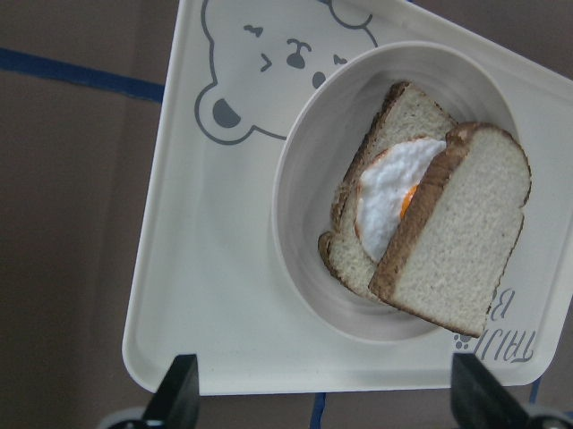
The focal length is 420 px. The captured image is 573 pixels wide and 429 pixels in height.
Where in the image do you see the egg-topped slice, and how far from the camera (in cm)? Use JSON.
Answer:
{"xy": [394, 201], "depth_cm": 25.2}

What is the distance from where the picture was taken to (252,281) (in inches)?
10.41

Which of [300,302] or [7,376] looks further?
[300,302]

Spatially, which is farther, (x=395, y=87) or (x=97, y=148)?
(x=395, y=87)

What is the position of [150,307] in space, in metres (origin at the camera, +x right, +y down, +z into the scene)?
(-0.080, 0.053, 0.241)

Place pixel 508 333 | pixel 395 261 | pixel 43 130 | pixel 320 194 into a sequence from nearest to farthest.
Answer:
pixel 43 130 < pixel 395 261 < pixel 320 194 < pixel 508 333

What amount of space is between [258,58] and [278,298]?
0.150 m

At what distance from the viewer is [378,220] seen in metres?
0.253

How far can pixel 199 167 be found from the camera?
0.777 ft

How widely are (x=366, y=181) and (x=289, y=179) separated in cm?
4.7

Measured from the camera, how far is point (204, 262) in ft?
0.819

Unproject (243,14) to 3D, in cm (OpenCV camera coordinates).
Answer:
(-2.5, -11.2, 23.0)

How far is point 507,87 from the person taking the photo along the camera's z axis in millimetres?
311

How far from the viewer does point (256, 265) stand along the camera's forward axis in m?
0.263

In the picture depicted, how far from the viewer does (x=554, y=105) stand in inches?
13.21

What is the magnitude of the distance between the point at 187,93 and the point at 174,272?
0.335 ft

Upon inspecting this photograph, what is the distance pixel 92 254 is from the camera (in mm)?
226

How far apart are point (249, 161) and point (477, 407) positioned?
173 mm
